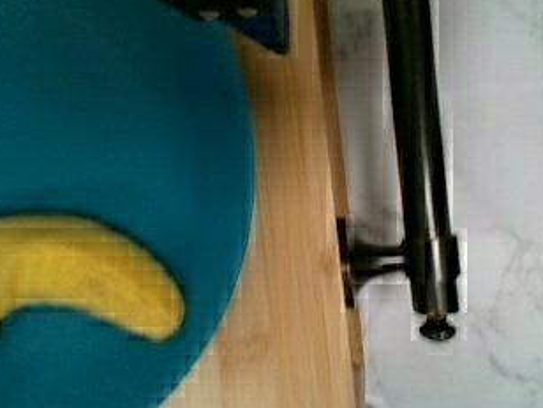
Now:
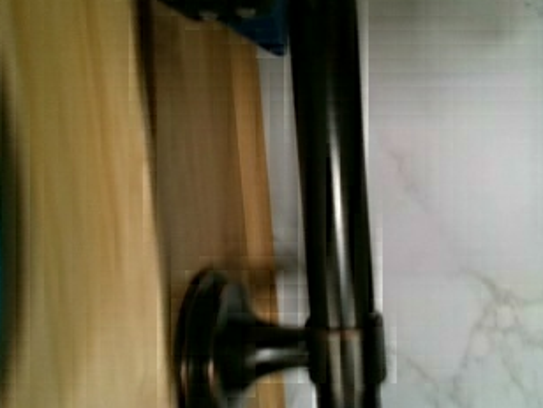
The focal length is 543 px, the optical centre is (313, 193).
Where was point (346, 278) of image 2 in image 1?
[430, 204]
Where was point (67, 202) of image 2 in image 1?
[276, 145]
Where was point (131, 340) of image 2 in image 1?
[315, 229]
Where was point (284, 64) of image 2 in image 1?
[357, 78]
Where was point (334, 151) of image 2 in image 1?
[422, 121]
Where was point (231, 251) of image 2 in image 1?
hidden
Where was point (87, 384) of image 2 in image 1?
[285, 260]
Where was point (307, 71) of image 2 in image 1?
[403, 70]
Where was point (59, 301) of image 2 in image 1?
[268, 207]
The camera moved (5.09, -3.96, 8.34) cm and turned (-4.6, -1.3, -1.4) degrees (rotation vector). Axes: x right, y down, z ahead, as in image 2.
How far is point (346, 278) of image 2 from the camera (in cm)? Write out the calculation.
Match in image 1: (430, 204)
Lens distortion: small
With the camera's turn undone = (430, 204) rotated by (4.6, 1.3, 1.4) degrees = (443, 163)
Parallax in y = 163 - 278 = -115 px
Pixels from centre = 163 - 193 = -30 px
Depth = (focal length · move down - pixels from centre · move ahead) / parallax = (543 · (-3.96) - (-30) · 8.34) / (-115) = (-2150.28 - (-250.2)) / (-115) = -1900.08 / (-115) = 16.5 cm
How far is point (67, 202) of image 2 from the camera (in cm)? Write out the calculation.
Match in image 1: (276, 145)
Lens distortion: small
With the camera's turn undone = (276, 145) rotated by (4.6, 1.3, 1.4) degrees = (290, 100)
Parallax in x = 290 - 67 = 223 px
Pixels from centre = 290 - 313 = -23 px
Depth = (focal length · move right - pixels from centre · move ahead) / parallax = (543 · 5.09 - (-23) · 8.34) / 223 = (2763.87 - (-191.82)) / 223 = 2955.69 / 223 = 13.3 cm
